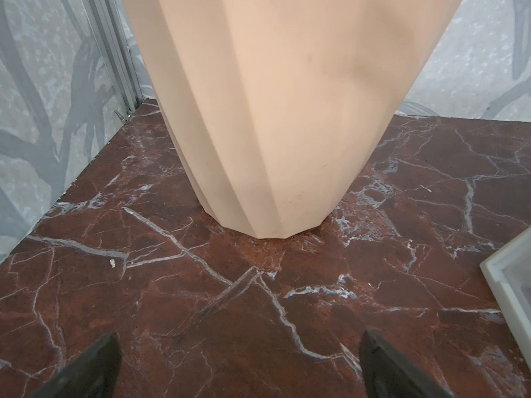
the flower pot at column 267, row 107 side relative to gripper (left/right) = right
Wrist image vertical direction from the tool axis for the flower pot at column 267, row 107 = up
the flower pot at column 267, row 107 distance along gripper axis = 6 cm
